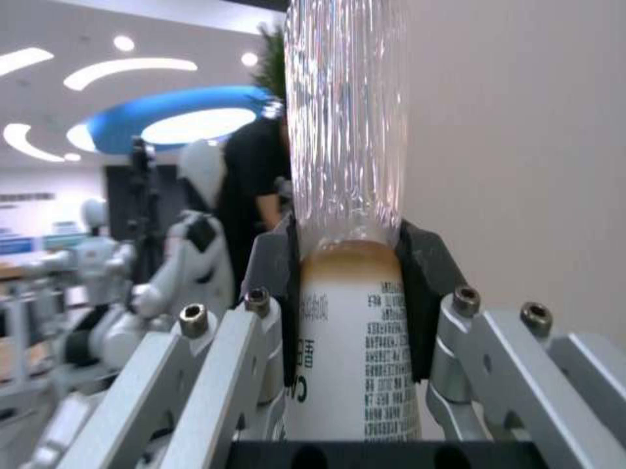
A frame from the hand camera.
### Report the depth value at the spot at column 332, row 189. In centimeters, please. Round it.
11

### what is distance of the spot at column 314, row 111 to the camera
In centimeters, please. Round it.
11

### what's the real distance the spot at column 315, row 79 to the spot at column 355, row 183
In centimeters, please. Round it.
3

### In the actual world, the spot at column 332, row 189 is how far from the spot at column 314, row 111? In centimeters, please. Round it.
2

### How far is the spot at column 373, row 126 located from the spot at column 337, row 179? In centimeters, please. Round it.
2

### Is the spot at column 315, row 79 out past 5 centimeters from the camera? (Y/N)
Y

